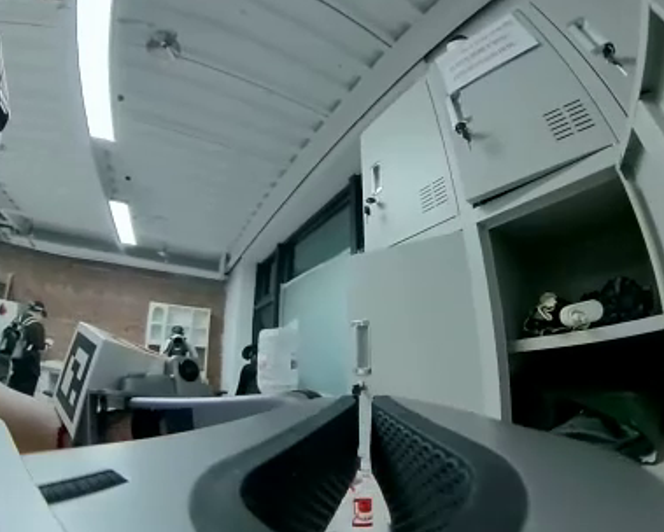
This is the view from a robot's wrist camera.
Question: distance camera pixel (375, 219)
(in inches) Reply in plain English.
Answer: Along the camera's viewing axis, pixel (375, 219) is 26.2 in out.

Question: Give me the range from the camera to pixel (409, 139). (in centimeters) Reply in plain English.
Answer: Seen from the camera, pixel (409, 139) lies at a depth of 61.1 cm.

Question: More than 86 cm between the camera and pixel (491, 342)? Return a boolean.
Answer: false

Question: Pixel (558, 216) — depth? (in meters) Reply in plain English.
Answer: Pixel (558, 216) has a depth from the camera of 0.374 m.

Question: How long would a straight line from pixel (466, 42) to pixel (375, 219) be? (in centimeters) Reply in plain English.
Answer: The vector from pixel (466, 42) to pixel (375, 219) has a length of 48.3 cm.

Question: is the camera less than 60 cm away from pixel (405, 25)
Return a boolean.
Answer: false

